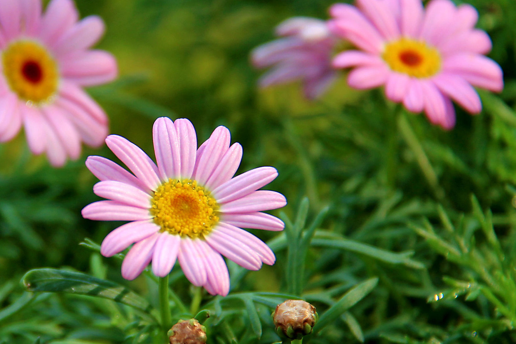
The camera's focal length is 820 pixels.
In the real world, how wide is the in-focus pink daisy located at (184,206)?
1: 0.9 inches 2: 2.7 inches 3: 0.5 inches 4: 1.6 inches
4
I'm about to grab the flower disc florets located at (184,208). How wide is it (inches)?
0.5 inches
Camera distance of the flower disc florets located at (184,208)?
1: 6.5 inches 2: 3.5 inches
1
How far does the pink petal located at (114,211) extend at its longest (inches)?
0.5 inches
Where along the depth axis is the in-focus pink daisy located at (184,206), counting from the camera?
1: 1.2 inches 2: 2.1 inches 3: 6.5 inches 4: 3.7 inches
3
